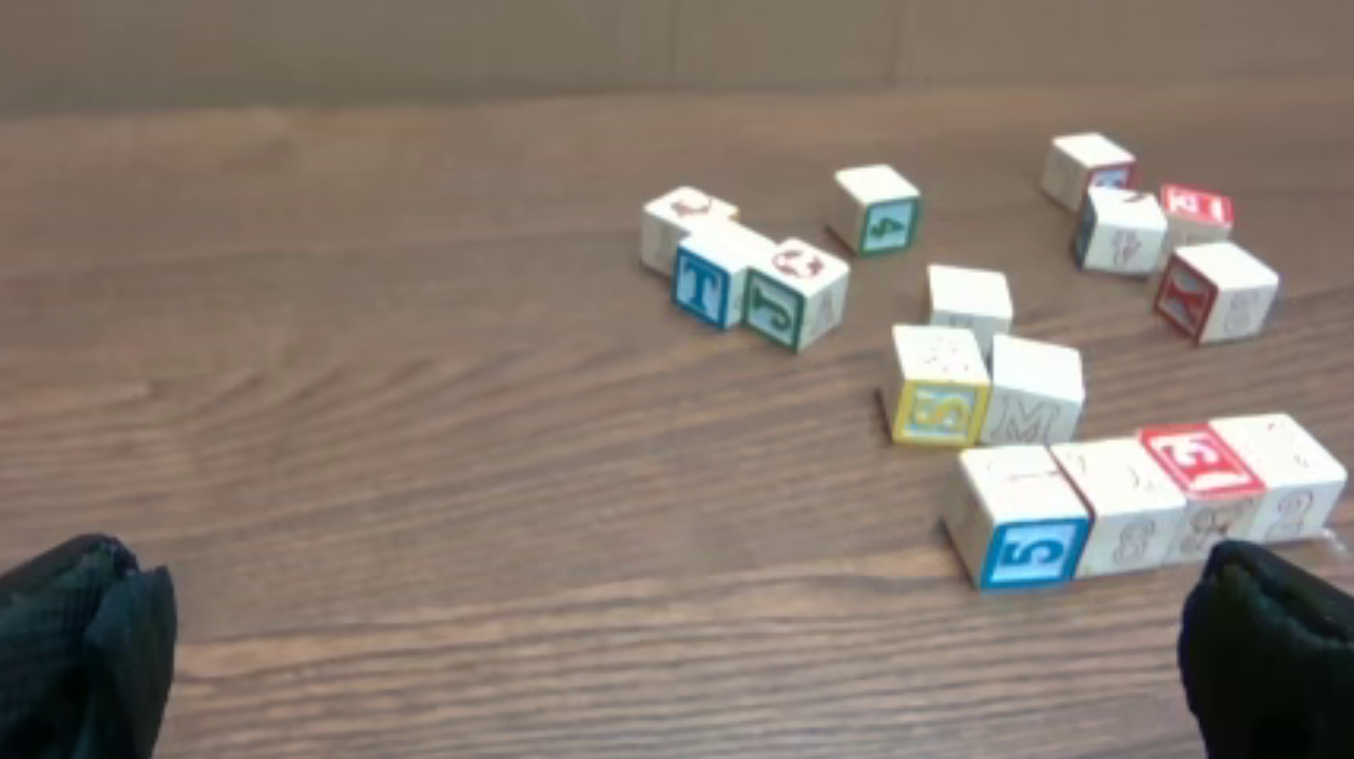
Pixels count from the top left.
Width-wise, the cow cube located at <1013, 517> comes in at 0.041 m.
